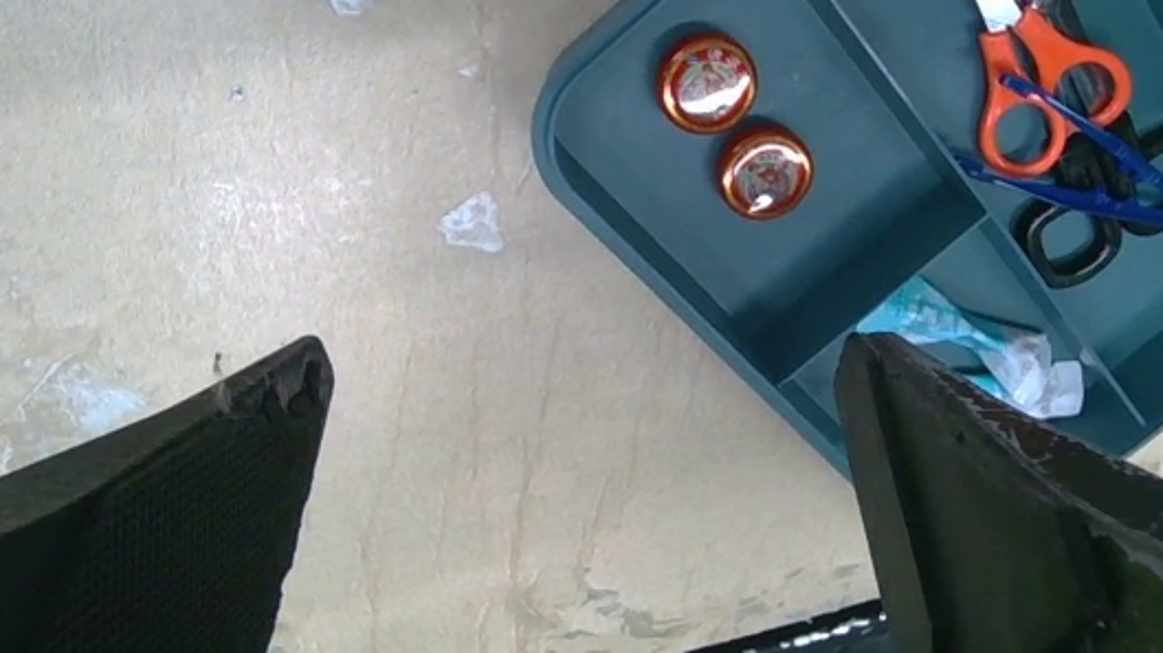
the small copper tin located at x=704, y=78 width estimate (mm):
26
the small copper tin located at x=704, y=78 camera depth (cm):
23.6
